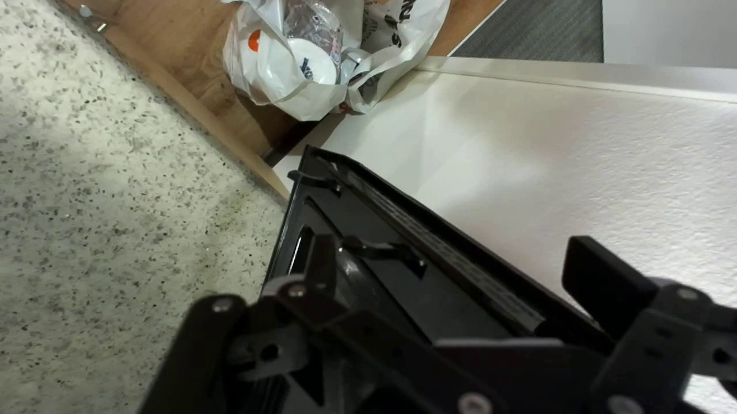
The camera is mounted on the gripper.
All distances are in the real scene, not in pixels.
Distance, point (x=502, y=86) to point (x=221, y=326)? about 66.4 centimetres
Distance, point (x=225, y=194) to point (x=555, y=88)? about 47.3 centimetres
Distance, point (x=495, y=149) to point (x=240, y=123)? about 77.1 centimetres
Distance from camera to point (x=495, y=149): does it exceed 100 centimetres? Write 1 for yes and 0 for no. 0
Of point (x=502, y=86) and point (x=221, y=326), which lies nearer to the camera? point (x=221, y=326)
